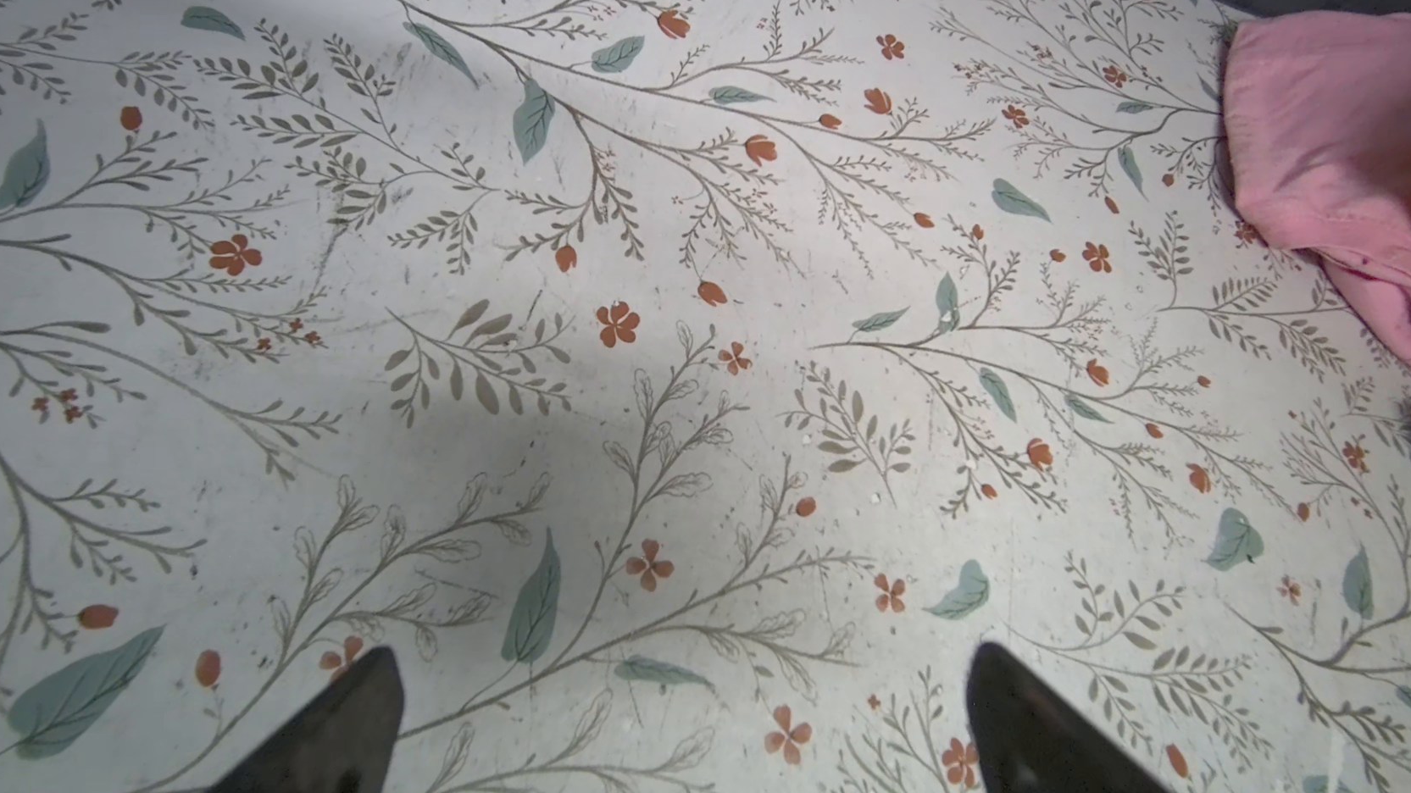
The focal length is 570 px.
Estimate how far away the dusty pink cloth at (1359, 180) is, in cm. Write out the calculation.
Actual span ≈ 16.9 cm
Edge pixels: (1359, 14), (1359, 314)
Apparent span = 314 − 14 = 300 px
Depth = focal length × actual span ÷ apparent span = 570 × 16.9 ÷ 300 = 32.1 cm
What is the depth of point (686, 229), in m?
0.231
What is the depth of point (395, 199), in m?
0.209
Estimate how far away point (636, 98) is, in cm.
25.0
